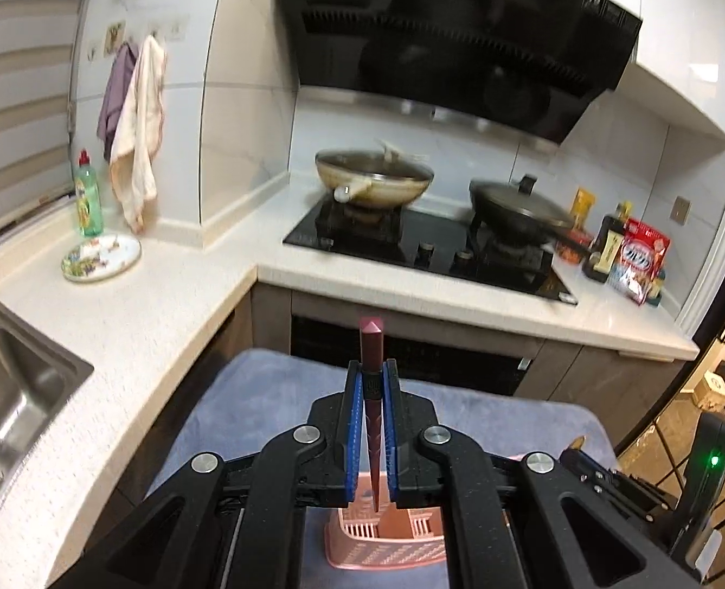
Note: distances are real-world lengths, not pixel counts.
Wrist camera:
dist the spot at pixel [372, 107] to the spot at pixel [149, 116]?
72.6 cm
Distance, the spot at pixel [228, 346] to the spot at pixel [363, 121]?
85.1 cm
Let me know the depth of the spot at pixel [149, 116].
51.8 cm
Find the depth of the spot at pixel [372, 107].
99.8 cm
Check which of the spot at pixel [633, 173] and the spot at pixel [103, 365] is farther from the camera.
The spot at pixel [633, 173]
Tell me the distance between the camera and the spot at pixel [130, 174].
56.5 cm
